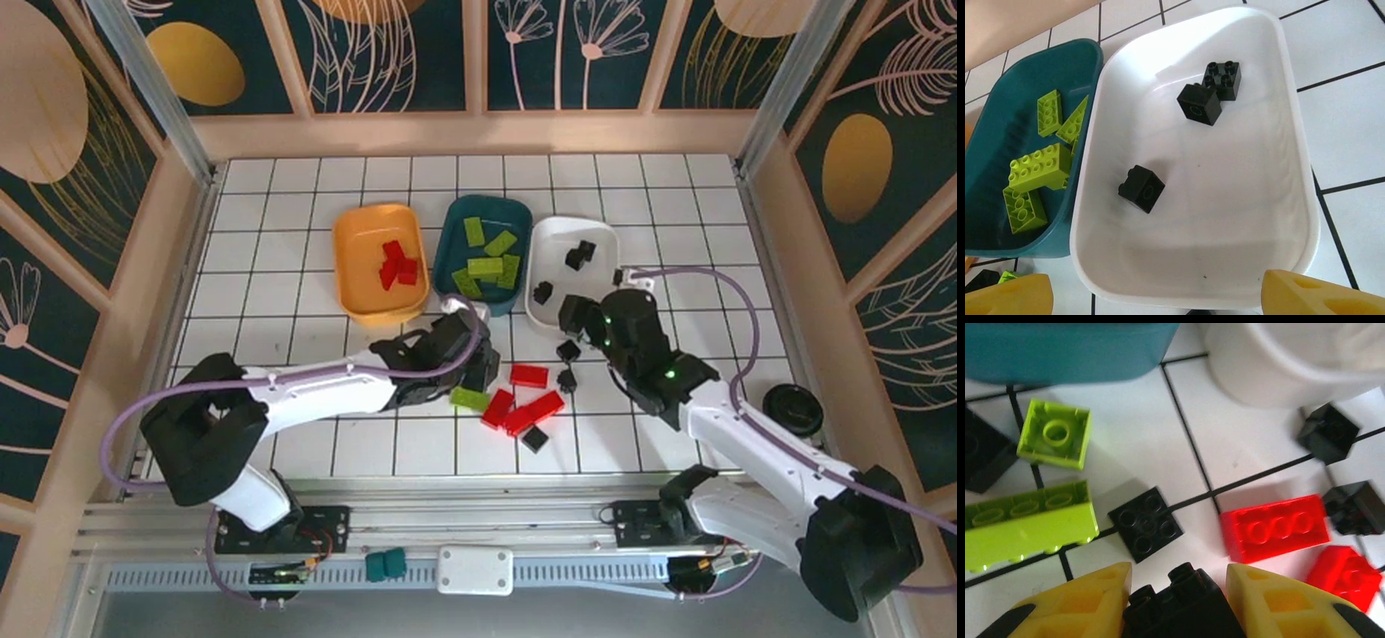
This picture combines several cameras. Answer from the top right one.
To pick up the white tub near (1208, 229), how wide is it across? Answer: approximately 165mm
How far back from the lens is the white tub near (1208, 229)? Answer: approximately 240mm
